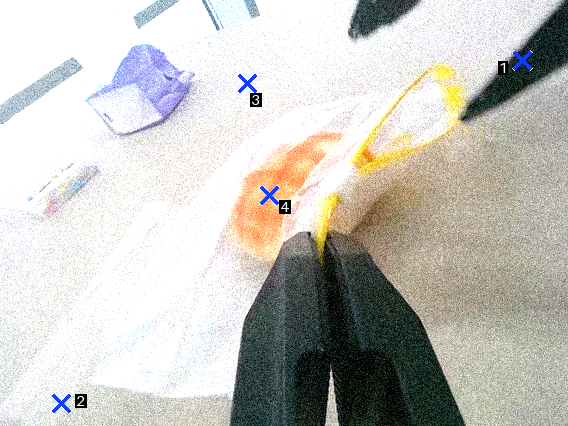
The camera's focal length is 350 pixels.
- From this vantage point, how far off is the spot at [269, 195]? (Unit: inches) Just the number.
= 7.5
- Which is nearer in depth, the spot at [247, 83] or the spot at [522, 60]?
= spot at [522, 60]
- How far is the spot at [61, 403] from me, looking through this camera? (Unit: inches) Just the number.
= 7.6
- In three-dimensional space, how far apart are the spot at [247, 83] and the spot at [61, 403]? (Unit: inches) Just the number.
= 14.4
